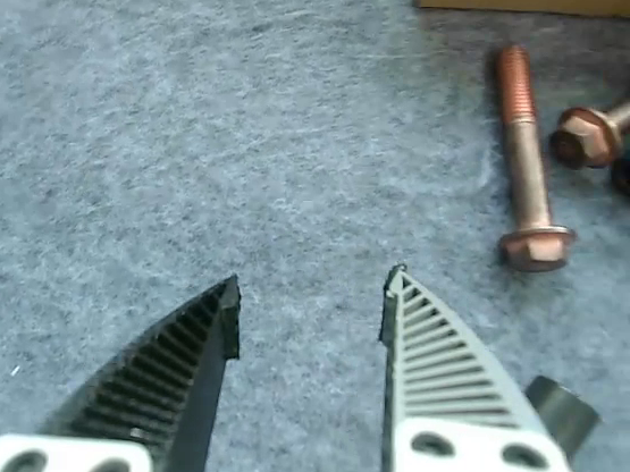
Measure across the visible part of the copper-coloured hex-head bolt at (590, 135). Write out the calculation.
Physical size ≈ 1.8 cm
Edges: (588, 107), (594, 167)
Apparent size = √((594 - 588)² + (167 - 107)²) = 60 px
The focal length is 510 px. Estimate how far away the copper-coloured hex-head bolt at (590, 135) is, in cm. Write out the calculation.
Depth = focal length × physical size / apparent size = 510 × 1.8 / 60 = 15.3 cm
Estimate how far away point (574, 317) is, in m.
0.147
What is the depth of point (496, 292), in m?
0.151
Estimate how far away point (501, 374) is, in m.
0.091
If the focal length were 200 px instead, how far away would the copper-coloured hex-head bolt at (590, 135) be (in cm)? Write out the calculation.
Depth = focal length × physical size / apparent size = 200 × 1.8 / 60 = 6.0 cm
